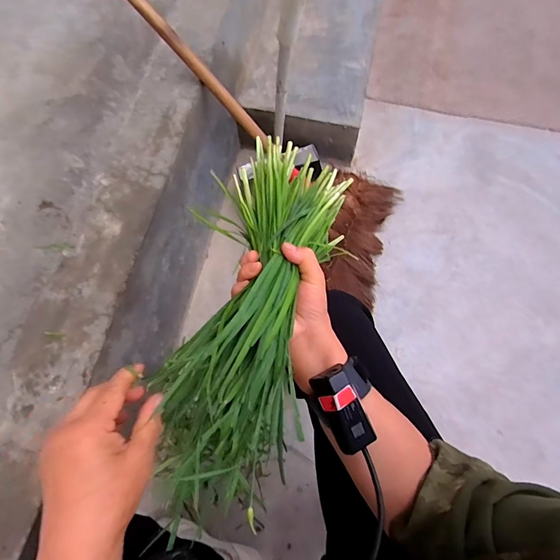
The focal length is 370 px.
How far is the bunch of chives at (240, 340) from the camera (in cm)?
34.9
